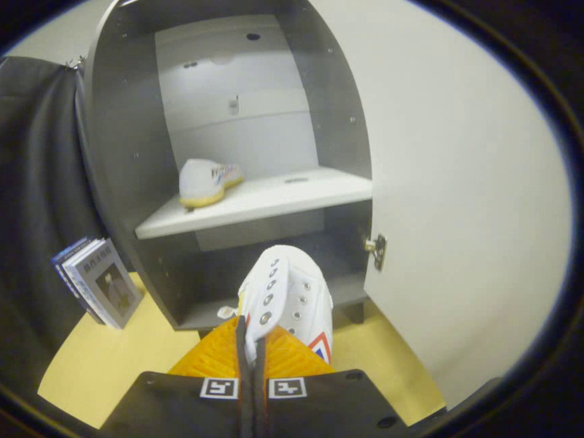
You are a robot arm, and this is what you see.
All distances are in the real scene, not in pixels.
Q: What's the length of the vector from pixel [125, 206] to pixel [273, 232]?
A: 15.6 inches
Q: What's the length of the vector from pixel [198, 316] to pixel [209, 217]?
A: 8.5 inches
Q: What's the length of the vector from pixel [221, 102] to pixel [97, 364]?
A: 31.4 inches
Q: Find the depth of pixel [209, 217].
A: 9.7 inches
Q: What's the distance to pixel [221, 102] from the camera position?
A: 17.3 inches
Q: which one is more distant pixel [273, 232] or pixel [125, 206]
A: pixel [273, 232]
